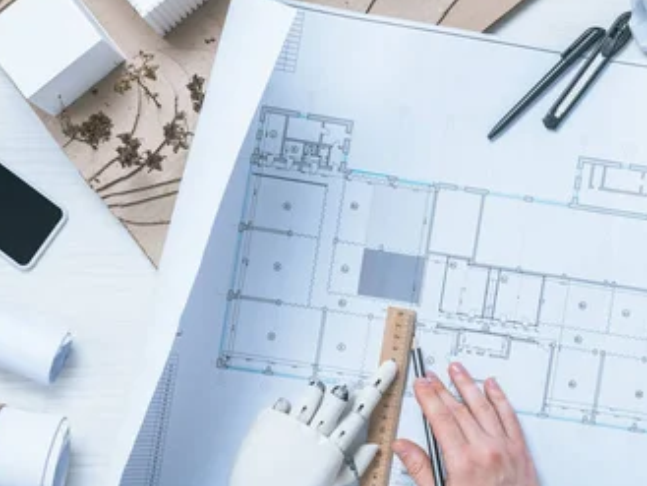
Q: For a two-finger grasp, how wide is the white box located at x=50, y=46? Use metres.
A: Close to 0.09m.
